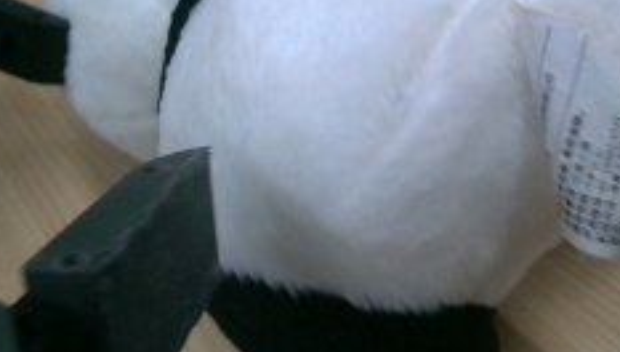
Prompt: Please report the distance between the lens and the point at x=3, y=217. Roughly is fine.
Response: About 272 mm

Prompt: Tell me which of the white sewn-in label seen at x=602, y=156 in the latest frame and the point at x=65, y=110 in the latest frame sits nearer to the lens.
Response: The white sewn-in label seen at x=602, y=156 in the latest frame

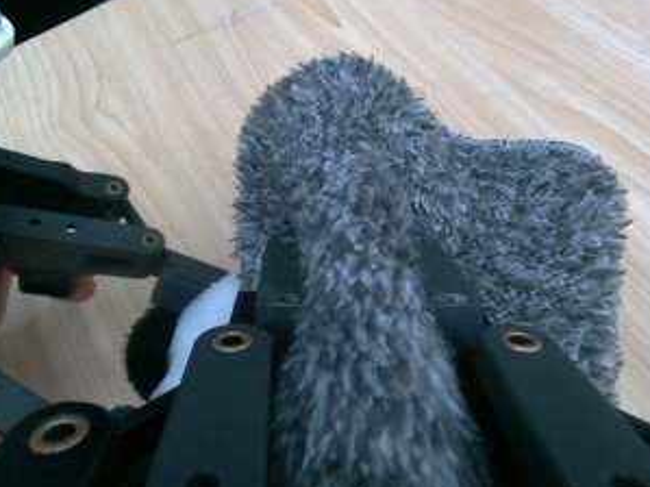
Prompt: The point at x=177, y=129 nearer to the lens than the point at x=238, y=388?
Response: Nope

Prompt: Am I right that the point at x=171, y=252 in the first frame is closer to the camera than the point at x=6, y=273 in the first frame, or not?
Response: Yep

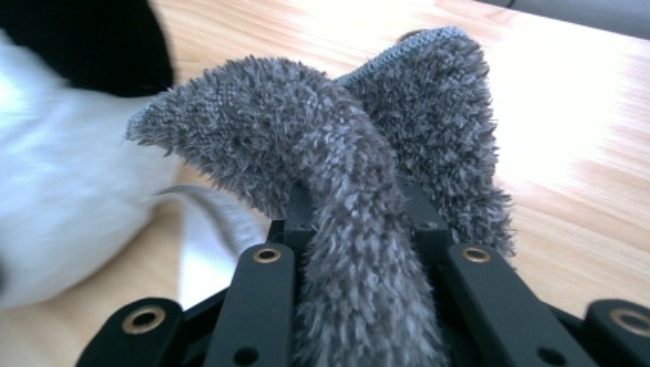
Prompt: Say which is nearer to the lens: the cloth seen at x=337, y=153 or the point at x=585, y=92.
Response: The cloth seen at x=337, y=153

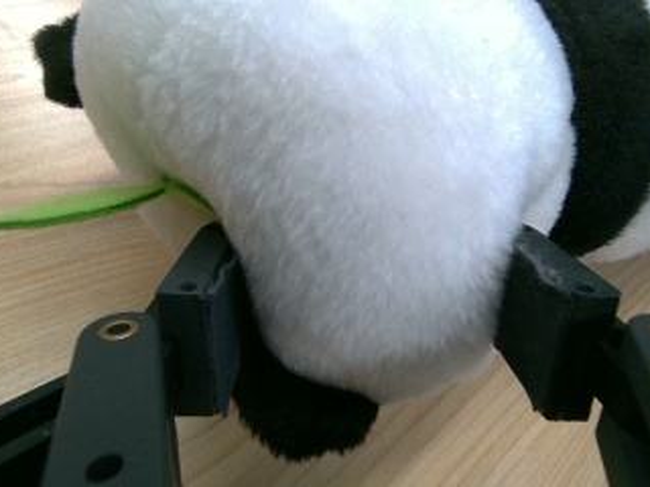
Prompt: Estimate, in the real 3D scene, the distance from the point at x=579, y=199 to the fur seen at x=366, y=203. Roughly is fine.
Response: About 80 mm

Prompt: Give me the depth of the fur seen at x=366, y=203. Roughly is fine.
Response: About 77 mm

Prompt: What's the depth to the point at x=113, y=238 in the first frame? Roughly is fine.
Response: About 70 mm

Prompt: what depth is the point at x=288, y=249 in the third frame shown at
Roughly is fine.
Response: About 74 mm

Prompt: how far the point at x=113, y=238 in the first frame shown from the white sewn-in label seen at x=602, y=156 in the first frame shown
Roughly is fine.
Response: About 76 mm

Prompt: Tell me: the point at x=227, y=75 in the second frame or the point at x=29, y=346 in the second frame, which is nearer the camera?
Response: The point at x=29, y=346 in the second frame

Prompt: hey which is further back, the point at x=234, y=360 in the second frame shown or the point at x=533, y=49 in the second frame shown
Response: The point at x=533, y=49 in the second frame shown

